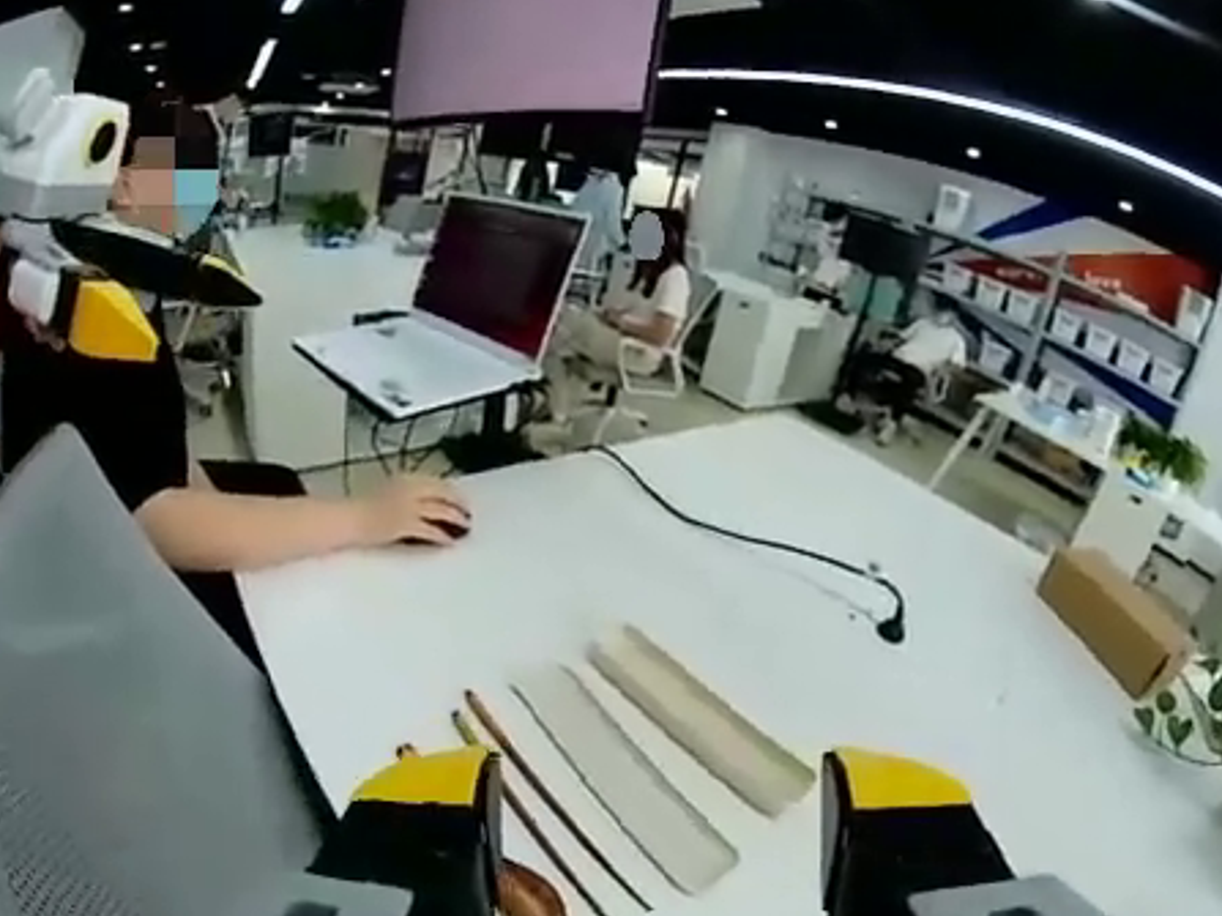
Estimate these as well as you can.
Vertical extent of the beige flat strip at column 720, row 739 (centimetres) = 2.3
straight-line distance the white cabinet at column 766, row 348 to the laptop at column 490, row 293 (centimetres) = 322.1
